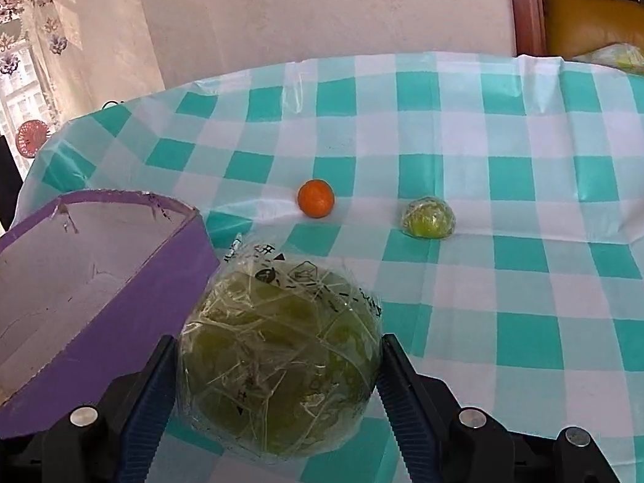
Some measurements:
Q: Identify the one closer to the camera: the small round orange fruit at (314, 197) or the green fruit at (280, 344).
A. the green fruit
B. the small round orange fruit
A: A
